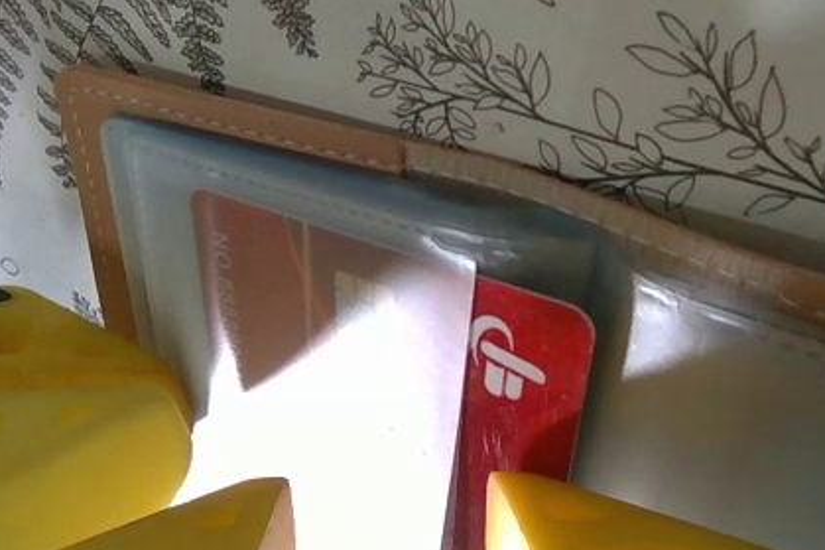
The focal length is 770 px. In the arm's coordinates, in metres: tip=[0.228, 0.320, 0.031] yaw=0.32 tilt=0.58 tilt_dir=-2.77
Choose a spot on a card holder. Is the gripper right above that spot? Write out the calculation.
Card holder: at (816, 416)
Spot straight below the gripper: (424, 469)
Offset right in the picture ~ 0.039 m
Offset up in the picture ~ 0.021 m
Picture right, in the arm's axes = (cos(yaw), sin(yaw)) = (cos(0.32), sin(0.32)) = (0.949, 0.315)
Picture up, in the arm's axes = (-sin(yaw), cos(yaw)) = (-0.315, 0.949)
Move = offset right * picture right + offset up * picture up = 0.039 * (0.949, 0.315) + 0.021 * (-0.315, 0.949) = (0.030, 0.032) m
Goal = tip + move = (0.228, 0.320) + (0.030, 0.032) = (0.258, 0.352) m
Length of the move = sqrt(0.030**2 + 0.032**2) = 0.044 m
Lined up (within 0.02 m)? 0.044 >= 0.02, so no
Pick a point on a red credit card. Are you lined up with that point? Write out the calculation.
Red credit card: at (526, 377)
Spot straight below the gripper: (424, 469)
Offset right in the picture ~ 0.012 m
Offset up in the picture ~ 0.019 m
Picture right, in the arm's axes = (cos(yaw), sin(yaw)) = (cos(0.32), sin(0.32)) = (0.949, 0.315)
Picture up, in the arm's axes = (-sin(yaw), cos(yaw)) = (-0.315, 0.949)
Move = offset right * picture right + offset up * picture up = 0.012 * (0.949, 0.315) + 0.019 * (-0.315, 0.949) = (0.005, 0.022) m
Goal = tip + move = (0.228, 0.320) + (0.005, 0.022) = (0.233, 0.342) m
Length of the move = sqrt(0.005**2 + 0.022**2) = 0.023 m
Lined up (within 0.02 m)? 0.023 >= 0.02, so no
